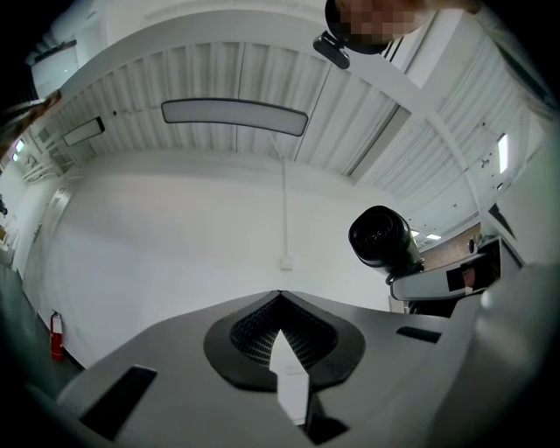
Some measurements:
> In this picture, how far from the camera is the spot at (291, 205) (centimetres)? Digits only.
118.2
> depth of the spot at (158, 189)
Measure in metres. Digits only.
0.946
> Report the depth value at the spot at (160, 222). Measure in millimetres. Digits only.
823
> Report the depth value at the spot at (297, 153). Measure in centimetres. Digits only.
145.2
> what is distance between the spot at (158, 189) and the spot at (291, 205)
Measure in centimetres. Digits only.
126.0
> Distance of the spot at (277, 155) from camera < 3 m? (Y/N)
Y
